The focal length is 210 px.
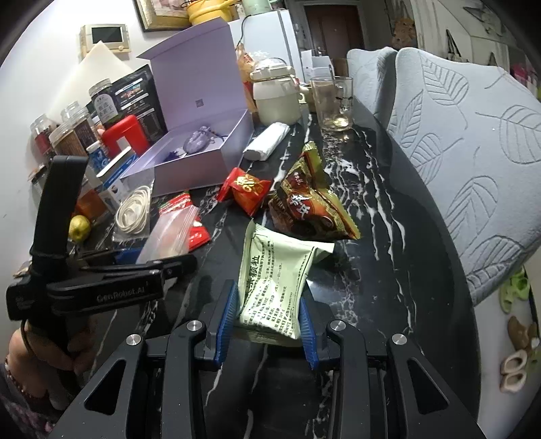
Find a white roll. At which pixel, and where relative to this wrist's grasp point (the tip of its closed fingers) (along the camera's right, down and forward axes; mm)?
[267,141], offset (2, -191, 211)

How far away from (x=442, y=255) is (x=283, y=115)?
39.0 centimetres

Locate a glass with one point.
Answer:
(333, 101)

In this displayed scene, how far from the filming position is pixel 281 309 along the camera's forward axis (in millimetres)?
104

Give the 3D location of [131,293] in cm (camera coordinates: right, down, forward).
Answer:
(-8.4, 3.9, 10.7)

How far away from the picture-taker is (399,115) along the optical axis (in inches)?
12.91

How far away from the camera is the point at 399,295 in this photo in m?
0.139

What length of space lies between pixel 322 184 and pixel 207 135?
1.225 ft

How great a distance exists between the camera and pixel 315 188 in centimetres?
15.9

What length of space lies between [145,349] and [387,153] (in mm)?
373

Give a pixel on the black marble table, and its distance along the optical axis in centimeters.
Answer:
(371,216), 20.3 centimeters

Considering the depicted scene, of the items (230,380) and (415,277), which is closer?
(230,380)

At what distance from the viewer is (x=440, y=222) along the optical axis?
0.574 ft

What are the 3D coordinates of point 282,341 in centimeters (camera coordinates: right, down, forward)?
(0.9, 6.1, 10.3)

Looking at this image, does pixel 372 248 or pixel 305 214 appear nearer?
pixel 305 214

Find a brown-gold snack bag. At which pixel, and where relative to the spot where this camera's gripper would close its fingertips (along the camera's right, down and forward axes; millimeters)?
[304,205], offset (27, -55, 22)

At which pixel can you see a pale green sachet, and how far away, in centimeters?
(274, 286), 11.3 centimeters

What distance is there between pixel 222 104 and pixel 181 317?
44.1 centimetres

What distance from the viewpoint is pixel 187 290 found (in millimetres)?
189

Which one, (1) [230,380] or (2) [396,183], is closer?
(1) [230,380]

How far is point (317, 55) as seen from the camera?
589mm

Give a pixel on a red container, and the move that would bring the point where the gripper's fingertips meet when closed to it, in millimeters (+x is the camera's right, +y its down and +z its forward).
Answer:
(125,135), offset (-310, -247, 218)

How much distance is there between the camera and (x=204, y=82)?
0.375 meters
